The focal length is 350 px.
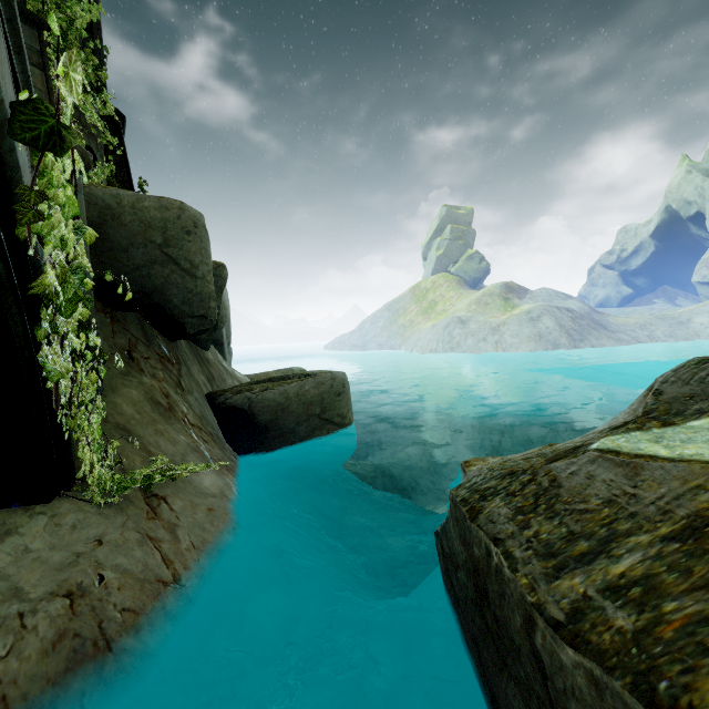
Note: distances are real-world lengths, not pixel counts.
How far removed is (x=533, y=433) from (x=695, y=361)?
919 inches

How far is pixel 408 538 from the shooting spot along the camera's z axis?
7.62 metres

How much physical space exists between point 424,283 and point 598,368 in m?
38.0

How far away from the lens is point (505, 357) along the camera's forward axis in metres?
32.8

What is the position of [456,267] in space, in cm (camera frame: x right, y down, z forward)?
(1760, -1493, 6088)

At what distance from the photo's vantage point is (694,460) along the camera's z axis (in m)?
1.89

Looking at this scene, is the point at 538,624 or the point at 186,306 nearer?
the point at 538,624

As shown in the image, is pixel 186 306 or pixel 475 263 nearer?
pixel 186 306

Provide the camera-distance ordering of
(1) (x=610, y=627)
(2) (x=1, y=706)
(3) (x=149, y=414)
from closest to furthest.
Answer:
(1) (x=610, y=627)
(2) (x=1, y=706)
(3) (x=149, y=414)

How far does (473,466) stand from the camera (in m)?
5.82

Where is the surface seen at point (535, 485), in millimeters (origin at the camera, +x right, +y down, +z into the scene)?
(1178, 853, 2305)

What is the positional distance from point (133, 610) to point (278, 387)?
5.01m

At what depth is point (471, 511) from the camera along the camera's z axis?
2391 millimetres

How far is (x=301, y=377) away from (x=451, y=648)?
633 centimetres

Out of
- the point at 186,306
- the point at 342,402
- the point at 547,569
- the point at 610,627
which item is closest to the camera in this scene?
the point at 610,627

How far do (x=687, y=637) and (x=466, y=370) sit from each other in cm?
3447

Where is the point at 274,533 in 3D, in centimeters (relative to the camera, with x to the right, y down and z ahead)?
(-120, 267, 529)

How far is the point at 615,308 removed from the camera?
5856 cm

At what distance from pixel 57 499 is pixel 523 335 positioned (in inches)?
1425

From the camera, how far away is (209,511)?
186 inches

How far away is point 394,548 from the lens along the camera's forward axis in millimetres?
7125

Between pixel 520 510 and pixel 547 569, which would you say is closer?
pixel 547 569

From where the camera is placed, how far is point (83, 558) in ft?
10.9
